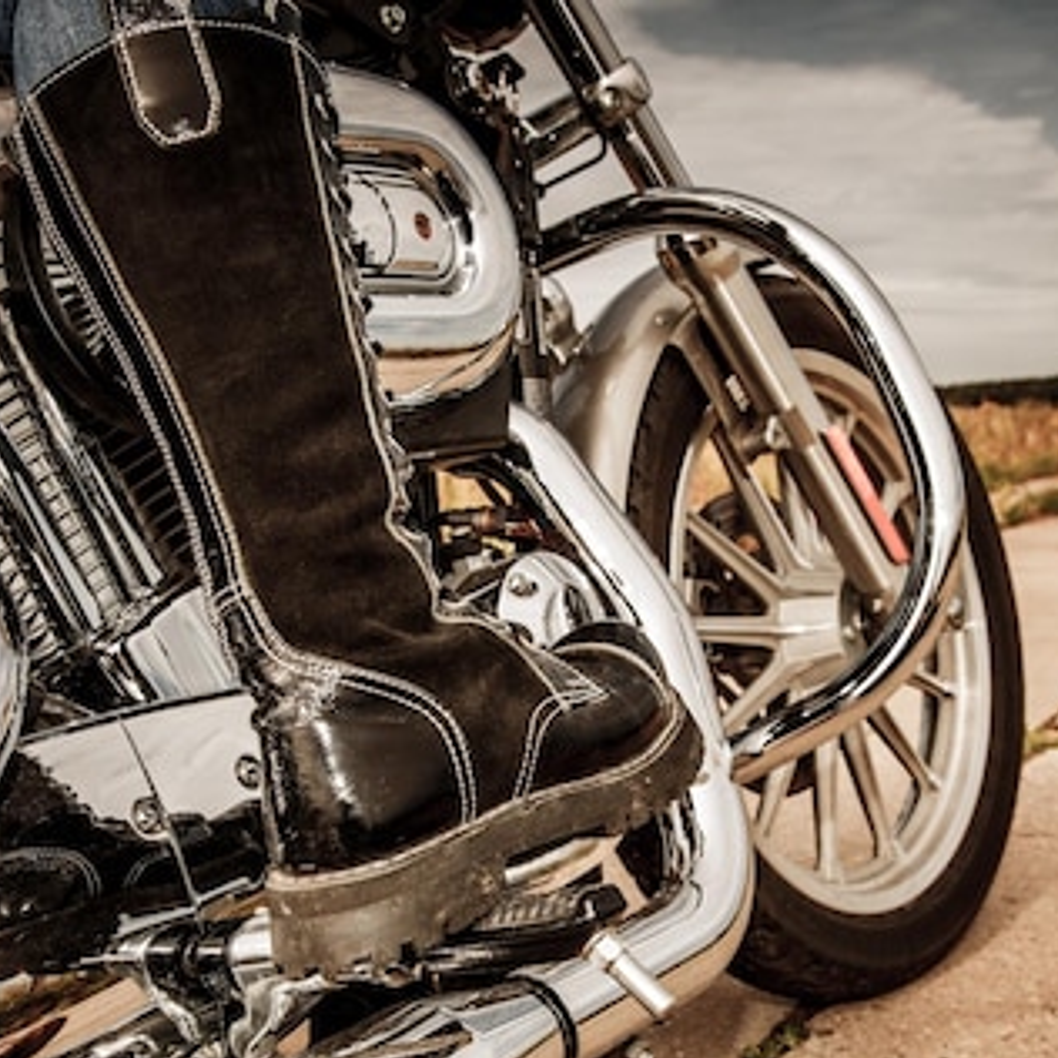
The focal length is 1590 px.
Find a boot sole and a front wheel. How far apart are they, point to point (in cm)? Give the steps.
Boot sole: pixel (460, 868), depth ~ 81.6 cm
Front wheel: pixel (805, 624), depth ~ 133.5 cm
Offset across the image ~ 30.8 cm
Depth offset = 133.5 - 81.6 = 51.9 cm
Distance = sqrt(offset across the image**2 + depth offset**2) = sqrt(30.8**2 + 51.9**2) = 60.4 cm
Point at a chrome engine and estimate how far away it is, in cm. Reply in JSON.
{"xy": [85, 587], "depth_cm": 89.7}
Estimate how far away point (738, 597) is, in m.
1.380
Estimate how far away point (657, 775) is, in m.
0.915
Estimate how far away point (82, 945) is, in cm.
85.5
